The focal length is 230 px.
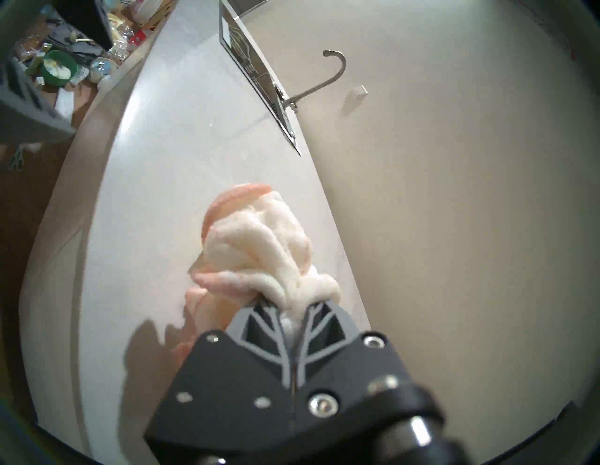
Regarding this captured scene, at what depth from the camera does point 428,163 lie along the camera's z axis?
1.01 meters

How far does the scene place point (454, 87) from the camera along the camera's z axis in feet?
3.42

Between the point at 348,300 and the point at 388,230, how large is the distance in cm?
52.4

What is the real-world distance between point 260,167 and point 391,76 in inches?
51.60

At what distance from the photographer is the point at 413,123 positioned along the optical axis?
42.87 inches

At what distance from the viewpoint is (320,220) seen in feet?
2.17

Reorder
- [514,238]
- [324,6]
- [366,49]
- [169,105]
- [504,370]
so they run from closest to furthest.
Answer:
[169,105] < [504,370] < [514,238] < [366,49] < [324,6]

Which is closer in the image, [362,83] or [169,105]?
[169,105]

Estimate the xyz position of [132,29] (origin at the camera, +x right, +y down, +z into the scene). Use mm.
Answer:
(-1330, -1632, 1389)

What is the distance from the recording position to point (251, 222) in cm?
10.3

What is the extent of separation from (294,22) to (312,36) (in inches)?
14.17

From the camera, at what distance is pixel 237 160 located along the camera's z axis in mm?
296

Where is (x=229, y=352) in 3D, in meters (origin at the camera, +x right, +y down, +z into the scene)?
(-0.020, 0.037, 0.066)

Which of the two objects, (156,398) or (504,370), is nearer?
(156,398)

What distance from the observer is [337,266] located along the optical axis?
63.3 cm

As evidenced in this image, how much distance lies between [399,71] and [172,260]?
5.159ft

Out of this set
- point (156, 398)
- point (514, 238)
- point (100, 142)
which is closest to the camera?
point (156, 398)

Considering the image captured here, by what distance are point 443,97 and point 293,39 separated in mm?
1309

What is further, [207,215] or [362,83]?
[362,83]

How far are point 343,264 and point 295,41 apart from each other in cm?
185.8

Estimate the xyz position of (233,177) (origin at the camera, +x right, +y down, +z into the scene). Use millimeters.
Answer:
(-75, -63, 266)

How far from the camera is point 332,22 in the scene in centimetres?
153.8

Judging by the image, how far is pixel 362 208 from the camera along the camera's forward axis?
108.7 centimetres
